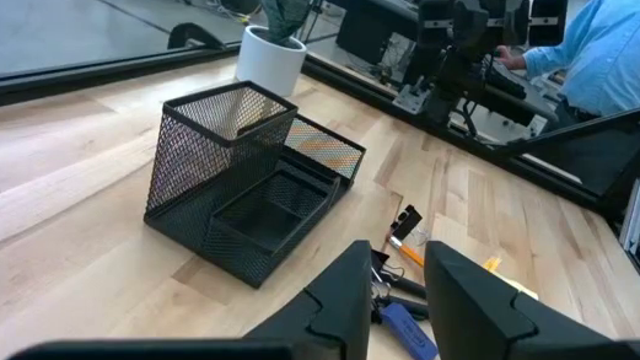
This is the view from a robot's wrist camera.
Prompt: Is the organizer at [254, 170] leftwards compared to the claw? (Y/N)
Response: Y.

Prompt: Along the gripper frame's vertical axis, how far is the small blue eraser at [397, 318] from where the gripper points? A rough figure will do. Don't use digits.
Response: Down by one hundred forty-one millimetres.

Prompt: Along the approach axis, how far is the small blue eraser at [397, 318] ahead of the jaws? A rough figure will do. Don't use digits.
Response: One hundred fifty-three millimetres.

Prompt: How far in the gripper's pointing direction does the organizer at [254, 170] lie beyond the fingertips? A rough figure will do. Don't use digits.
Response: Two hundred twenty-nine millimetres.

